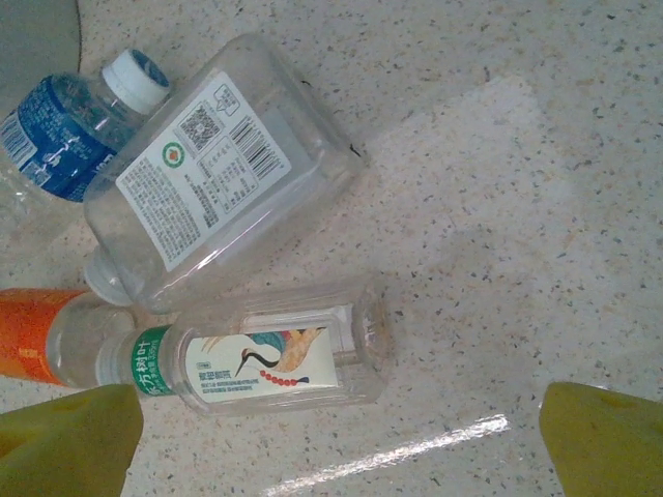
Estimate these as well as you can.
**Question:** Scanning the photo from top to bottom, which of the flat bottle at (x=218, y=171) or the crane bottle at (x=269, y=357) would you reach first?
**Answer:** The flat bottle

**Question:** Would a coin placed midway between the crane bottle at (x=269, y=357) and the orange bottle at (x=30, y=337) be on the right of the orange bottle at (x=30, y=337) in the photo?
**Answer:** Yes

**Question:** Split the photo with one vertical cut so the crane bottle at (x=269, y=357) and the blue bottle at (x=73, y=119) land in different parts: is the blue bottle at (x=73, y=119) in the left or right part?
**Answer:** Left

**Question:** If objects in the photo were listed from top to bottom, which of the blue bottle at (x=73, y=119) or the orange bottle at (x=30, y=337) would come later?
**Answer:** The orange bottle

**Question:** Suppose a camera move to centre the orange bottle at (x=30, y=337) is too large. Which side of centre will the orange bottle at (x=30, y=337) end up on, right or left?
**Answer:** Right

